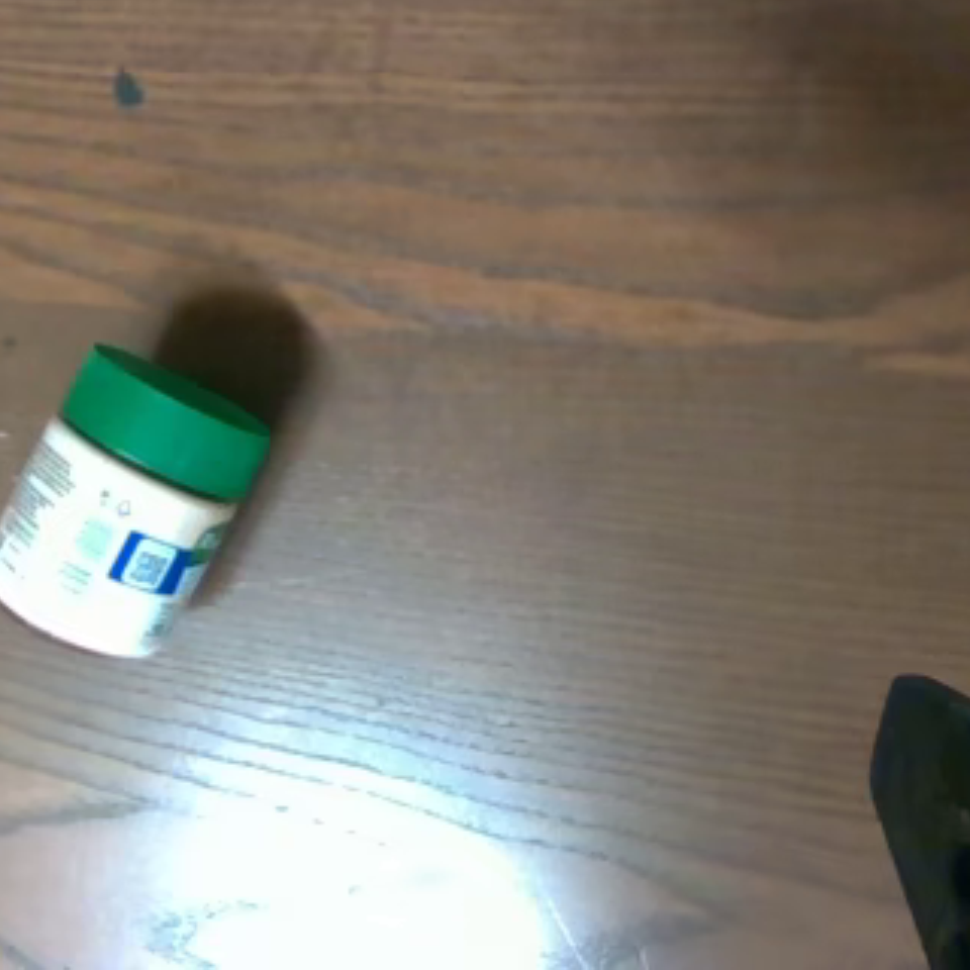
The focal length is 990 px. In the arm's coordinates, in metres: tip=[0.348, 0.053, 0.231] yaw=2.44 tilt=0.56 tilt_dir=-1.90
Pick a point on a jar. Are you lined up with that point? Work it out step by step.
Jar: pixel (134, 483)
Going straight down, the gripper lands at: (518, 588)
Error right in the picture ≈ -0.109 m
Error up in the picture ≈ 0.033 m
Picture right, in the arm's axes = (cos(yaw), sin(yaw)) = (cos(2.44), sin(2.44)) = (-0.764, 0.645)
Picture up, in the arm's axes = (-sin(yaw), cos(yaw)) = (-0.645, -0.764)
Move = error right · picture right + error up · picture up = -0.109 · (-0.764, 0.645) + 0.033 · (-0.645, -0.764) = (0.062, -0.096) m
New position = tip + move = (0.348, 0.053) + (0.062, -0.096) = (0.410, -0.043) m
Distance to move = √(0.062² + (-0.096)²) = 0.114 m
Lined up (within 0.02 m)? 0.114 ≥ 0.02, so no
